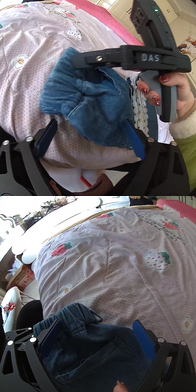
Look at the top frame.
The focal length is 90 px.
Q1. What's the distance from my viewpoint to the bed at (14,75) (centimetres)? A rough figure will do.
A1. about 9 cm

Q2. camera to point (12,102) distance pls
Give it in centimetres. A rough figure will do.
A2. about 8 cm

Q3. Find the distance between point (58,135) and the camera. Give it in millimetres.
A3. about 113 mm

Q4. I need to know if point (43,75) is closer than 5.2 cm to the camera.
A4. no

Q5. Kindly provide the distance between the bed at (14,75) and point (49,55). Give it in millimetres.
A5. about 75 mm

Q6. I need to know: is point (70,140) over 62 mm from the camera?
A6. yes

